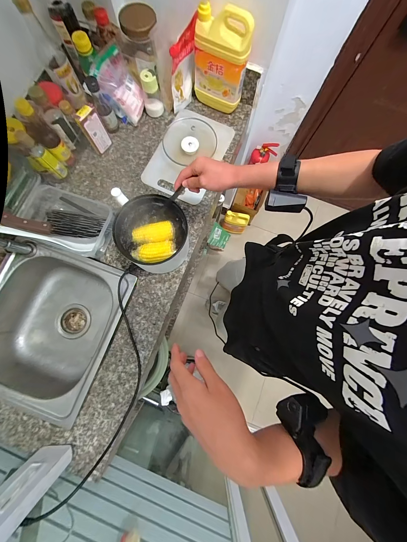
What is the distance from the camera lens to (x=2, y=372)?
0.569m

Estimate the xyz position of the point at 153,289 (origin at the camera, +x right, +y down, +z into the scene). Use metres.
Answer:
(-0.138, 0.051, 0.582)

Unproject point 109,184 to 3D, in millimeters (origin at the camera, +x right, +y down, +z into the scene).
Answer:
(-286, -262, 635)

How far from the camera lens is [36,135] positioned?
0.541 metres

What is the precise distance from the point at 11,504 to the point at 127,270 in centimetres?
47.8

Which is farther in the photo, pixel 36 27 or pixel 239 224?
pixel 239 224

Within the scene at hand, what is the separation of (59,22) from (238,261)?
2.614 ft

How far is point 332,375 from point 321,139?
130.0cm

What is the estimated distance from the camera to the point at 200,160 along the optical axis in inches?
16.05

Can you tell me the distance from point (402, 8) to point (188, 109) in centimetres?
74.5

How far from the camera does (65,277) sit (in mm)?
694

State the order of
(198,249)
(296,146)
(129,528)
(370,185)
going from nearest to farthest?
(370,185) < (129,528) < (198,249) < (296,146)

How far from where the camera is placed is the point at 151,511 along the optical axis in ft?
1.725

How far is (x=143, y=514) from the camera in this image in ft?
1.676

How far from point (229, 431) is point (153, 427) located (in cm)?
97.2

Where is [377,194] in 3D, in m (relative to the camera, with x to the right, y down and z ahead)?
(0.281, -0.123, 0.338)

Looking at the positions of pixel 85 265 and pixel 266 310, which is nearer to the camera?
pixel 266 310

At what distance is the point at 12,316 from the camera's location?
25.33 inches

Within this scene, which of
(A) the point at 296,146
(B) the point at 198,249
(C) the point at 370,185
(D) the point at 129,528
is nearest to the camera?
(C) the point at 370,185

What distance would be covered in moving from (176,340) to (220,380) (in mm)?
1281

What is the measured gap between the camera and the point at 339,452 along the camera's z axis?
254 millimetres

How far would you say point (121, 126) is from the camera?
669 millimetres

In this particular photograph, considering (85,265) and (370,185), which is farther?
(85,265)
